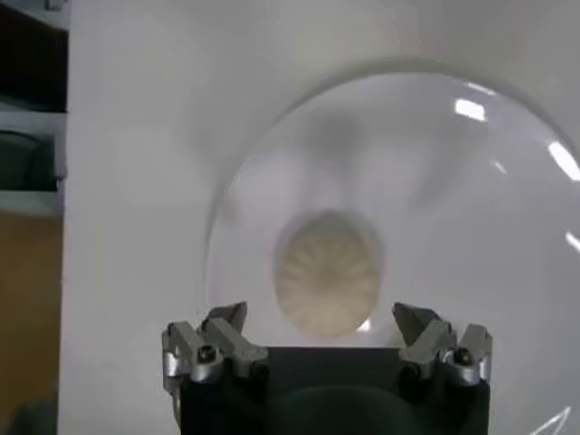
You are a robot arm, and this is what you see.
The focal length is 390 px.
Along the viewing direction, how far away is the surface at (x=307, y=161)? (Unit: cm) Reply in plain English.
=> The surface at (x=307, y=161) sits about 31.3 cm away.
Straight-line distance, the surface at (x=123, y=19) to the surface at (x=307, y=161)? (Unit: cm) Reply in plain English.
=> Straight line: 19.3 cm.
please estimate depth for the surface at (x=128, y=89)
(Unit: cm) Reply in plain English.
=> Estimated at 32.6 cm.
